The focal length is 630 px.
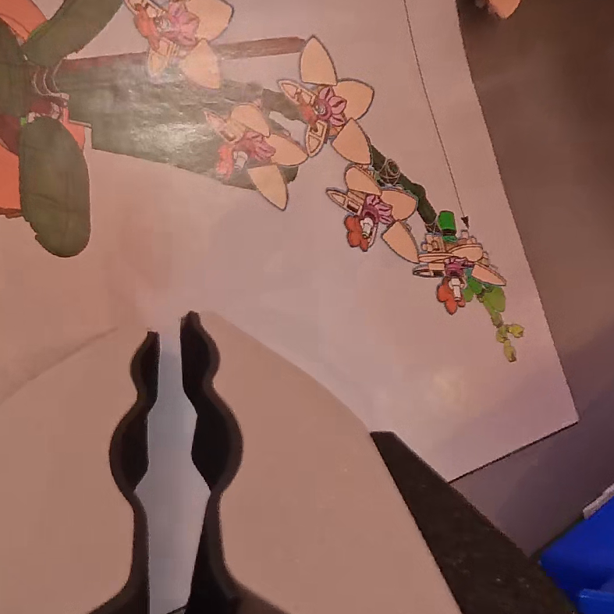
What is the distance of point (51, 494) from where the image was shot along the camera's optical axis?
0.248 ft

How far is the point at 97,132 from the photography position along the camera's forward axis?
148 millimetres

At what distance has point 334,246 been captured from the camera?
17.8 centimetres

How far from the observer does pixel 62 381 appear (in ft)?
0.321

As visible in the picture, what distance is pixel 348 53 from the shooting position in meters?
0.196

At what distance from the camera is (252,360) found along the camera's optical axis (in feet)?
0.363

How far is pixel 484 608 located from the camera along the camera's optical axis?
0.071 metres

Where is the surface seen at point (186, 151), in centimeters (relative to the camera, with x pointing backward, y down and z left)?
(-16.0, -3.8, 3.2)

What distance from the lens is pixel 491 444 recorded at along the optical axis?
192 mm

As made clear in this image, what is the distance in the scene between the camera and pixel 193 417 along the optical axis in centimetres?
14.4

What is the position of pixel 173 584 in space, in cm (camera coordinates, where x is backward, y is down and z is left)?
(-13.2, 6.3, 3.0)

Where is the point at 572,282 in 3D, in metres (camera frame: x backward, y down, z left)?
(-0.226, -0.006, -0.081)
